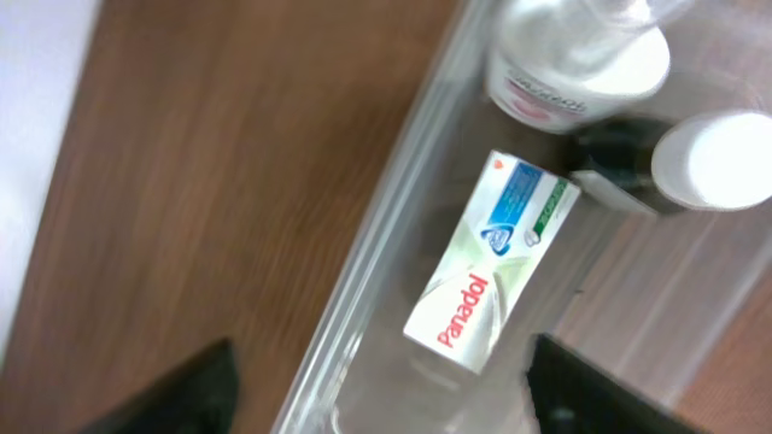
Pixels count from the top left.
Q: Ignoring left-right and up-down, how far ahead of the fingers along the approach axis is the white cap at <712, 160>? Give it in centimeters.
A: 4.3
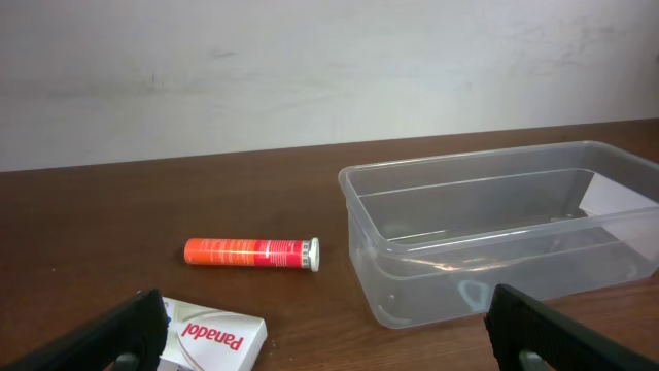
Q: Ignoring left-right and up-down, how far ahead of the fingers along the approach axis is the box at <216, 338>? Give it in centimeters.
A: 10.3
